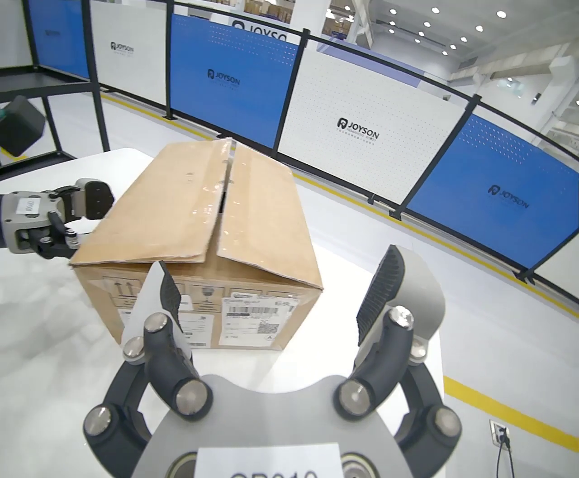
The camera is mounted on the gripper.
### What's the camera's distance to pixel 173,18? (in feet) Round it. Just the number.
7

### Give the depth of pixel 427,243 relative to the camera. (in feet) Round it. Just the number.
7

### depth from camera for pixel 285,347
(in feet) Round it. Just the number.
1

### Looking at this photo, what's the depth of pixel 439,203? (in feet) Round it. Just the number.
7

